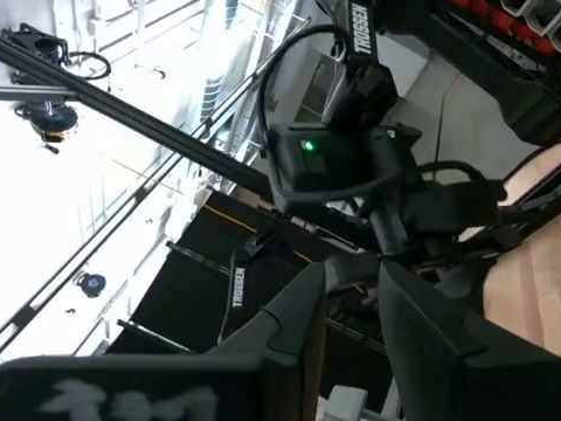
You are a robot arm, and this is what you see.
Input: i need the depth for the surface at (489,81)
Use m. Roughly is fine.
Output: ~0.47 meters
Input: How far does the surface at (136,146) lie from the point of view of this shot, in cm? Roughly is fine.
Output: ~375 centimeters
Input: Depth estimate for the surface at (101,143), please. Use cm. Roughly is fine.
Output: ~334 centimeters
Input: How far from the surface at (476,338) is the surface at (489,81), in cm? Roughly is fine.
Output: ~52 centimeters
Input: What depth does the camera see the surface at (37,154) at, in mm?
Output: ~2840 millimeters
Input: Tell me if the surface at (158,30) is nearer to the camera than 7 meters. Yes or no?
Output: yes
